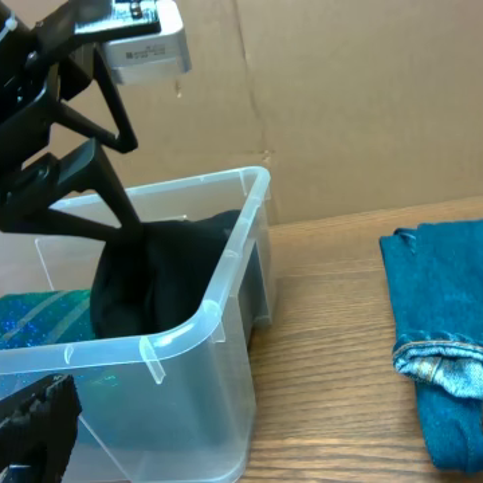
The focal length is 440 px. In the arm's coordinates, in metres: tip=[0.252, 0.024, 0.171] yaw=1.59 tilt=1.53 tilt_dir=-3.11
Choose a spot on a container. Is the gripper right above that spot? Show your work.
Container: at (165, 384)
Where the gripper would land: below the image
Offset right in the image ≈ -0.078 m
Offset up in the image ≈ 0.099 m
Image right, in the arm's axes = (cos(yaw), sin(yaw)) = (cos(1.59), sin(1.59)) = (-0.019, 1.000)
Image up, in the arm's axes = (-sin(yaw), cos(yaw)) = (-1.000, -0.019)
Move = offset right × image right + offset up × image up = -0.078 × (-0.019, 1.000) + 0.099 × (-1.000, -0.019) = (-0.098, -0.080) m
New position = tip + move = (0.252, 0.024) + (-0.098, -0.080) = (0.154, -0.056) m
Distance to move = √((-0.098)² + (-0.080)²) = 0.127 m
Lined up (within 0.02 m)? 0.127 ≥ 0.02, so no
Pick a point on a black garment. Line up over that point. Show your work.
Black garment: at (156, 269)
Where the gripper would land: below the image
Offset right in the image ≈ -0.101 m
Offset up in the image ≈ 0.191 m
Image right, in the arm's axes = (cos(yaw), sin(yaw)) = (cos(1.59), sin(1.59)) = (-0.019, 1.000)
Image up, in the arm's axes = (-sin(yaw), cos(yaw)) = (-1.000, -0.019)
Move = offset right × image right + offset up × image up = -0.101 × (-0.019, 1.000) + 0.191 × (-1.000, -0.019) = (-0.189, -0.105) m
New position = tip + move = (0.252, 0.024) + (-0.189, -0.105) = (0.063, -0.081) m
Distance to move = √((-0.189)² + (-0.105)²) = 0.216 m
Lined up before moving (within 0.02 m)? 0.216 ≥ 0.02, so no
